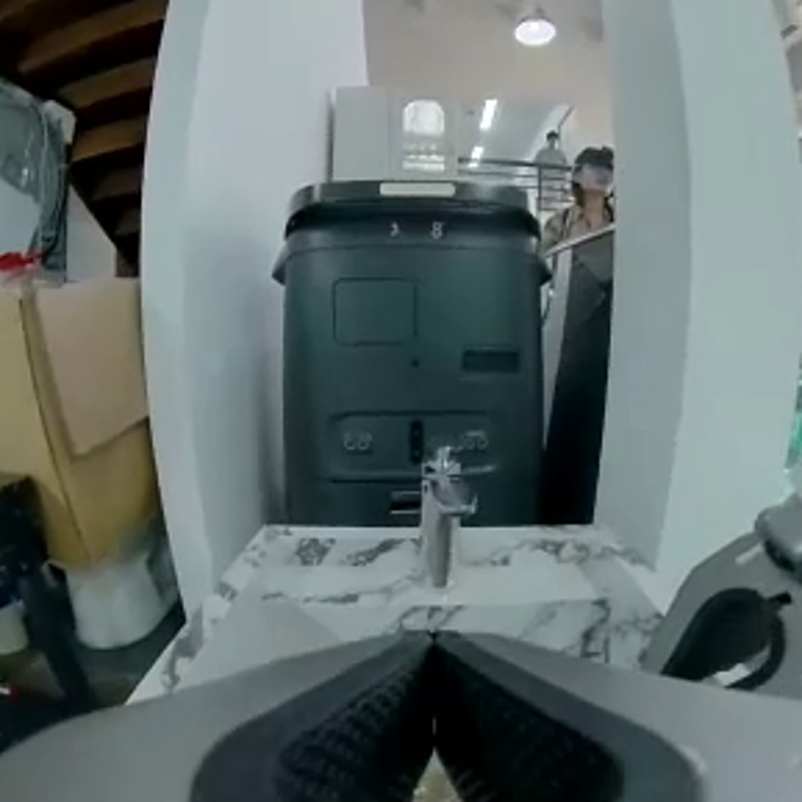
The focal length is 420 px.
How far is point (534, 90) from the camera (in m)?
4.012
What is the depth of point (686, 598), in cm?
19.5
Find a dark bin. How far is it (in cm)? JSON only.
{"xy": [409, 356], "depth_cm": 79.1}
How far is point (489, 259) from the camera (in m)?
0.779
